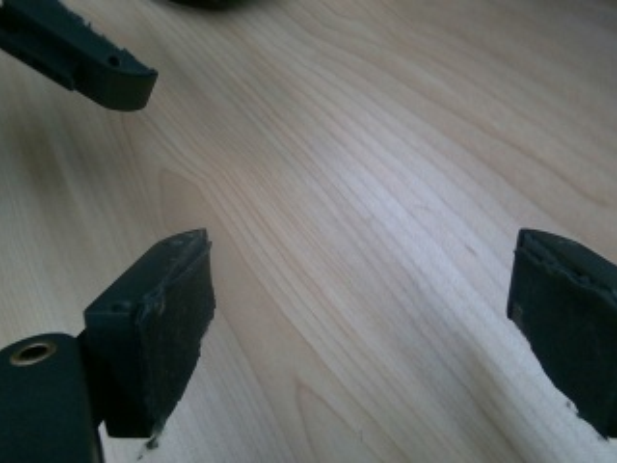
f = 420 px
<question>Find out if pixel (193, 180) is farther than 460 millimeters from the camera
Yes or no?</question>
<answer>no</answer>
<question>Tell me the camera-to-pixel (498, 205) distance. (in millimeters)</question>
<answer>about 159 millimeters</answer>
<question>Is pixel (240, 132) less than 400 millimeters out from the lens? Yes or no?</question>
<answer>yes</answer>
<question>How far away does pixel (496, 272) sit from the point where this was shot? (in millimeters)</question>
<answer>about 149 millimeters</answer>
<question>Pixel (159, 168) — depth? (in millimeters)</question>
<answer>about 217 millimeters</answer>
